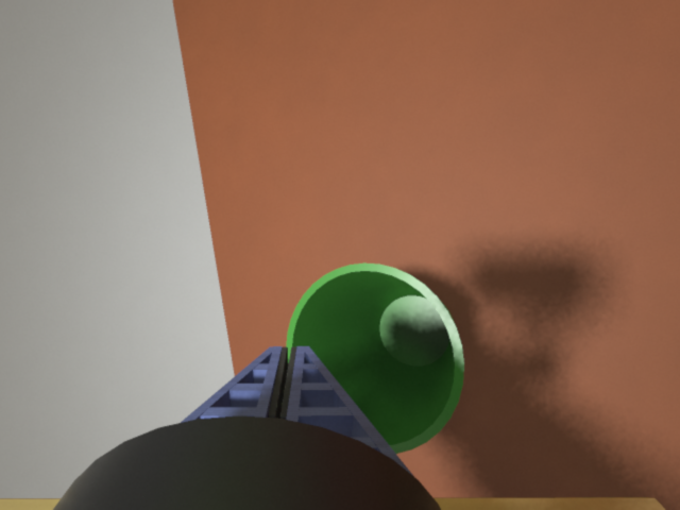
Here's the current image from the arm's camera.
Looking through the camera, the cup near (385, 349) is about 8.5 inches away.
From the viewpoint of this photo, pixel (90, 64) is 63.9 inches away.
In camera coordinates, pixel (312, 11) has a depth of 10.8 inches.
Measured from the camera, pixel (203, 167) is 12.0 inches away.
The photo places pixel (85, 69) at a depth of 64.5 inches.
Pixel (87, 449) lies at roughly 52.8 inches from the camera.
